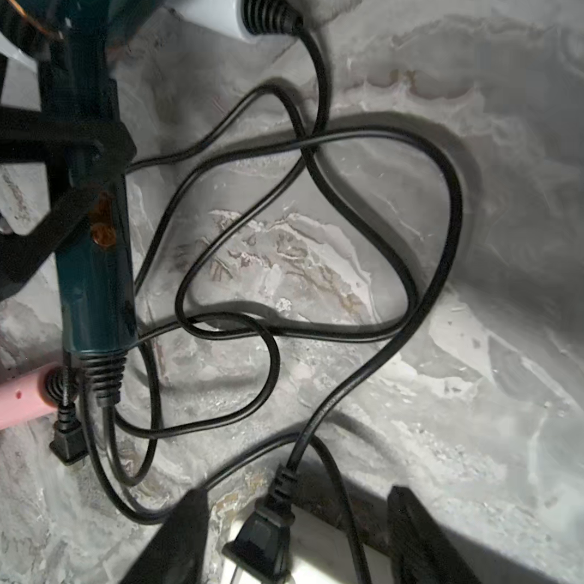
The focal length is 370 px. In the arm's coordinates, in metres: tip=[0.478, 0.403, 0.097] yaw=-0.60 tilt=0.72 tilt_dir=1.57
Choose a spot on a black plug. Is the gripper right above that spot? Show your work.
Black plug: at (260, 548)
Going straight down, the gripper lands at: (393, 441)
Gap right in the image ≈ -0.007 m
Gap up in the image ≈ -0.002 m
Image right, in the arm's axes = (cos(yaw), sin(yaw)) = (cos(-0.60), sin(-0.60)) = (0.825, -0.565)
Image up, in the arm's axes = (-sin(yaw), cos(yaw)) = (0.565, 0.825)
Move = gap right × image right + gap up × image up = -0.007 × (0.825, -0.565) + (-0.002) × (0.565, 0.825) = (-0.007, 0.002) m
New position = tip + move = (0.478, 0.403) + (-0.007, 0.002) = (0.471, 0.405) m
Distance to move = √((-0.007)² + 0.002²) = 0.007 m
Lined up (within 0.02 m)? 0.007 < 0.02, so yes
